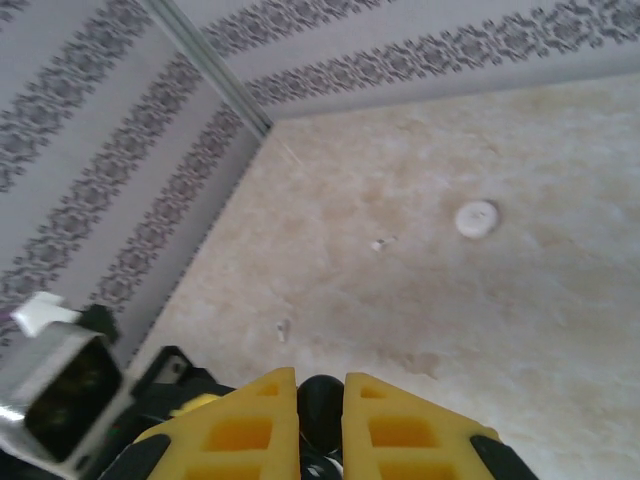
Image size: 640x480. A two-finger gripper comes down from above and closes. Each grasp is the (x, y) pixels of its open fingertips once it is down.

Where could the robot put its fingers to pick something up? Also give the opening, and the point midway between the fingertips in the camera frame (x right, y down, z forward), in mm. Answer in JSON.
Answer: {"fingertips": [[450, 233], [506, 212]], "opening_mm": 69, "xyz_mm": [195, -26, 485]}

